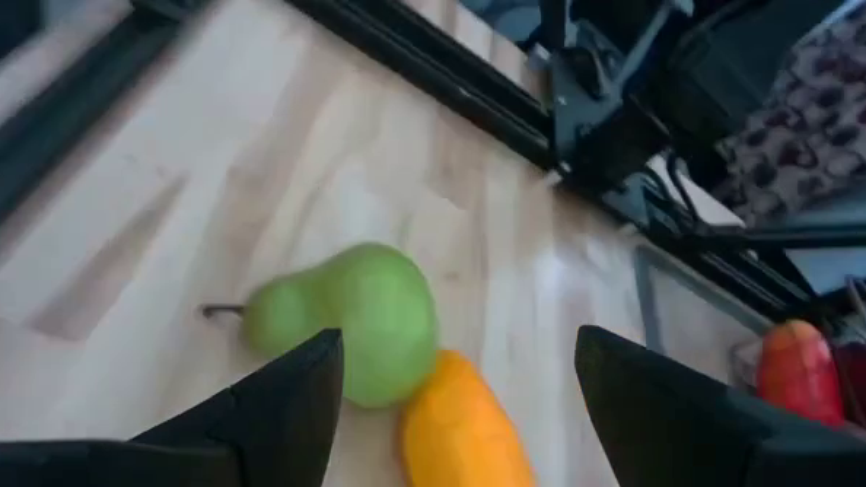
remaining end effector advance to the green pear?
about 9.8 centimeters
How big is the sideways gap from the hand to the green pear, and which way?
3.5 centimeters to the left
Given the wrist camera frame, should the end effector be moved up or down to point directly at the yellow-orange fruit at pixel 468,471?
down
gripper pushed 20 centimeters where it points... still short of the yellow-orange fruit at pixel 468,471?
no
How much do the fingers need to go left or right to get in line with the yellow-orange fruit at pixel 468,471?
1.3 centimeters to the right
